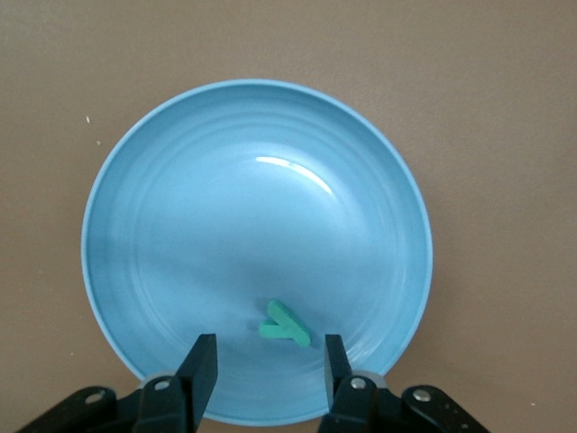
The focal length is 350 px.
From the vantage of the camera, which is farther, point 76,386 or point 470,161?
point 76,386

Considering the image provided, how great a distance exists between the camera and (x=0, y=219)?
227 millimetres

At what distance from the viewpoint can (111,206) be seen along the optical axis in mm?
202

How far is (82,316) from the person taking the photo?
23.2 centimetres

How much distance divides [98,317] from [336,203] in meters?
0.152

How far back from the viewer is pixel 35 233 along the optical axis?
0.746 feet

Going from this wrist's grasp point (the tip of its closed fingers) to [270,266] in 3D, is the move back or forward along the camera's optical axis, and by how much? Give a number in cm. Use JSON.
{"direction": "forward", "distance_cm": 4.9}

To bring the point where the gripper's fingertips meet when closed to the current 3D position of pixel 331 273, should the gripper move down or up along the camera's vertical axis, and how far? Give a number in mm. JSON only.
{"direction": "up", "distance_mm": 30}

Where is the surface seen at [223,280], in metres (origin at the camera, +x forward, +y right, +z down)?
(0.216, -0.042, 0.037)

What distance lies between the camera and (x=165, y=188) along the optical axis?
8.23 inches

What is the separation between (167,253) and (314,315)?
0.322 feet

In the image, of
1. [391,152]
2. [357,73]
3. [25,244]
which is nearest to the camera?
[391,152]

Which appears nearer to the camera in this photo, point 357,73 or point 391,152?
point 391,152

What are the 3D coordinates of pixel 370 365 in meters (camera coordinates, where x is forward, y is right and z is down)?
(0.201, 0.046, 0.084)

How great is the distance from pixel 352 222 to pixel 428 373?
11.2 cm

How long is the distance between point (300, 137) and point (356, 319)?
0.114 m

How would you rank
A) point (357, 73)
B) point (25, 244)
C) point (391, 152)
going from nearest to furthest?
point (391, 152) → point (357, 73) → point (25, 244)

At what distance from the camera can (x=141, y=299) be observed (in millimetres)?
215

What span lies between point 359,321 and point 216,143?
0.136 m

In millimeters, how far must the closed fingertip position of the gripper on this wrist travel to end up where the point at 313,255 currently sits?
67

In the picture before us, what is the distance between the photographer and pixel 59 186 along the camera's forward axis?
0.223 metres

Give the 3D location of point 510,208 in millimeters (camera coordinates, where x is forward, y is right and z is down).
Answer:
(209, 132, -7)

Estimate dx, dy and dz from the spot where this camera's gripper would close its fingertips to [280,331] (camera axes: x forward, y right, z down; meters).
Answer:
(0.049, 0.004, 0.006)

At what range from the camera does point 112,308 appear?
0.677 feet

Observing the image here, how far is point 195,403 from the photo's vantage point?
0.126 meters

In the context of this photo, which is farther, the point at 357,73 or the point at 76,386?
the point at 76,386

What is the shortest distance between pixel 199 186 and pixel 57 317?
136 millimetres
